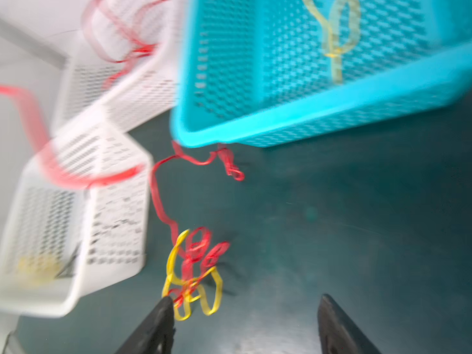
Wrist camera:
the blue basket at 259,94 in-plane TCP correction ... right by 2.3 cm; up by 5.6 cm
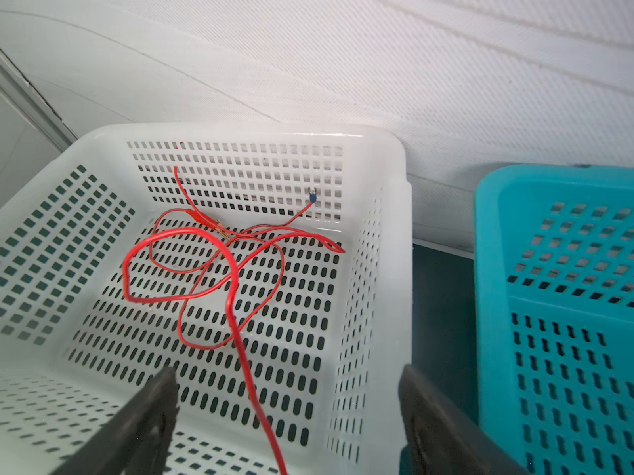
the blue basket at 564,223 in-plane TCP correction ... right by 19.0 cm; up by 0.9 cm
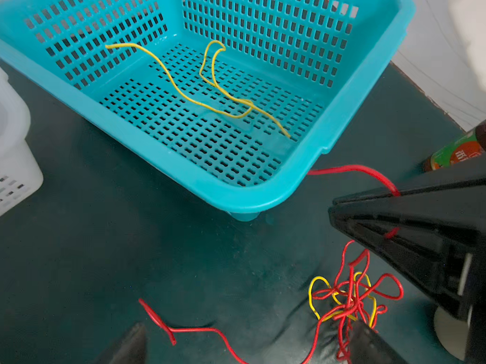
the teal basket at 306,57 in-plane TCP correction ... right by 8.4 cm; up by 10.7 cm
